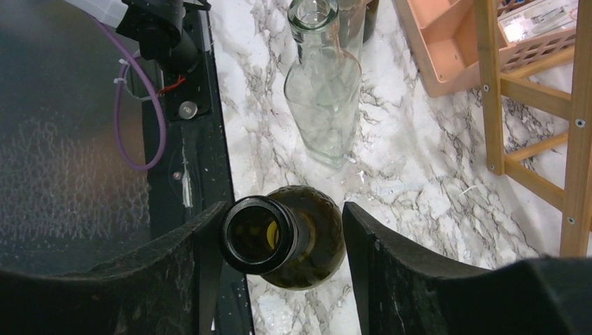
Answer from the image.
the bottle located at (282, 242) is the destination; in depth from the camera, the rack located at (568, 106) goes closer
The gripper lines up with the rack located at (568, 106) by moving to the right.
Considering only the image's vertical axis, the way the bottle lies from the rack located at (568, 106) is down.
To reach the rack located at (568, 106), the bottle would have to move horizontally in the image, toward the right.
